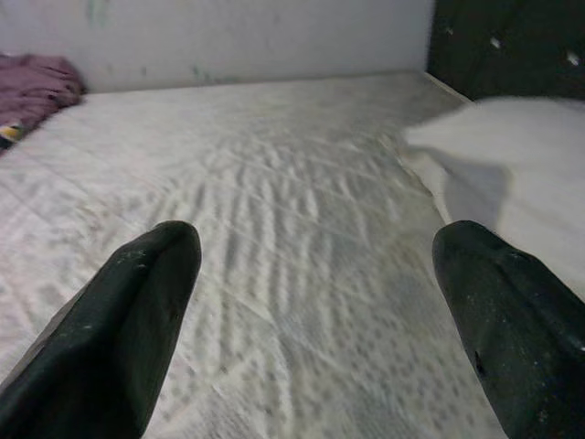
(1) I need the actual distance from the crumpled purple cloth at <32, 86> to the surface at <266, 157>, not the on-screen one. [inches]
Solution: Around 34.9 in.
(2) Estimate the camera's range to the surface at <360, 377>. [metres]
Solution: I'd say 0.376 m.
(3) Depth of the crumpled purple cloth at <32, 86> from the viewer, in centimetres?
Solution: 115.4 cm or so.
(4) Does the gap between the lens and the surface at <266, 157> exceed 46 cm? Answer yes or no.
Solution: Yes
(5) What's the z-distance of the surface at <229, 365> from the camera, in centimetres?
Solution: Depth: 39.2 cm.
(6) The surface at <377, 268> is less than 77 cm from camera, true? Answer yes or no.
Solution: Yes
